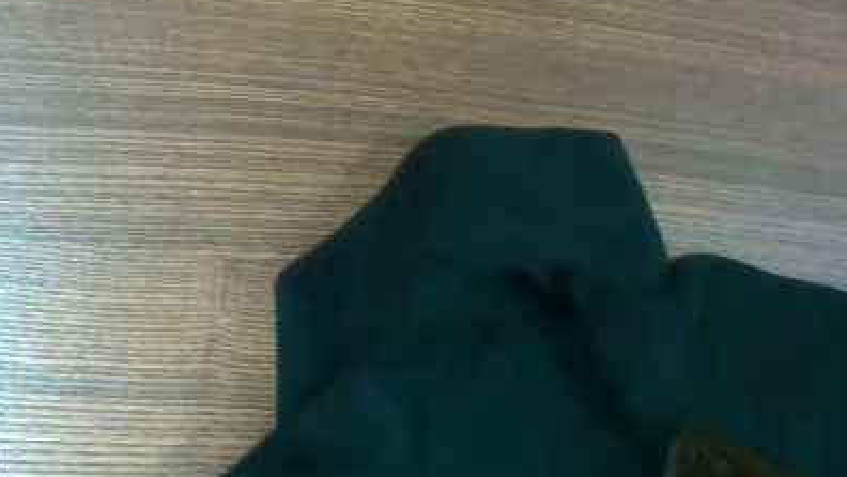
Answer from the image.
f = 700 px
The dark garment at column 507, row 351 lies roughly 0.162 metres from the fingertips.
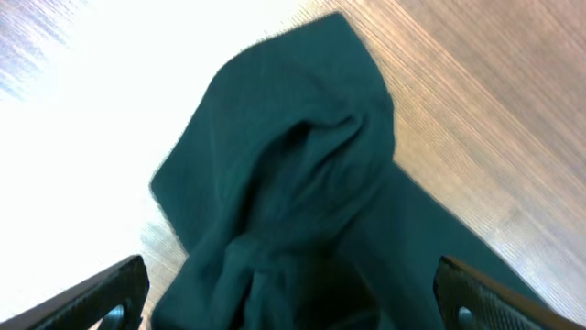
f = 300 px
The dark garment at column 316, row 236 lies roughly 0.099 metres from the fingertips.
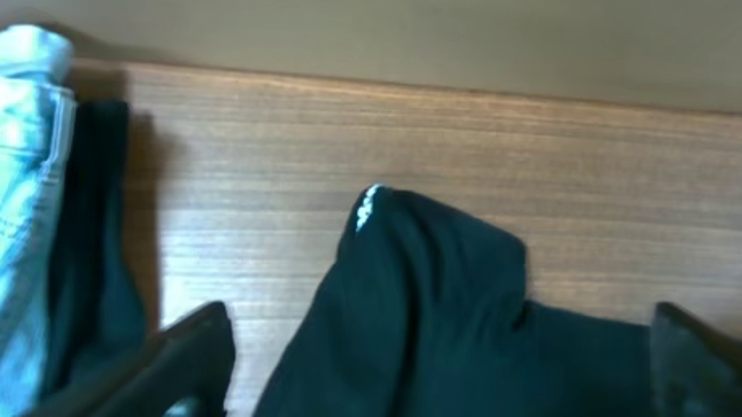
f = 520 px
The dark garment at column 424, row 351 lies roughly 0.268 metres from the fingertips.
